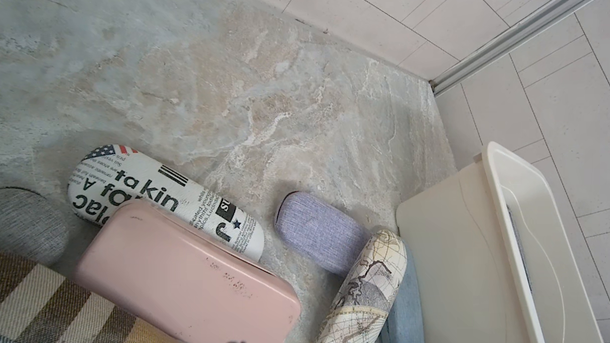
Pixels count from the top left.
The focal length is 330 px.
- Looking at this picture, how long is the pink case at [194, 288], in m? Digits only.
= 0.16
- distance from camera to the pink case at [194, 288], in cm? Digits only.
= 25
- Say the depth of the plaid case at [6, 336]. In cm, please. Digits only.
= 17
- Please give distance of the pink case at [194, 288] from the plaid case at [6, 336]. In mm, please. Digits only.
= 100
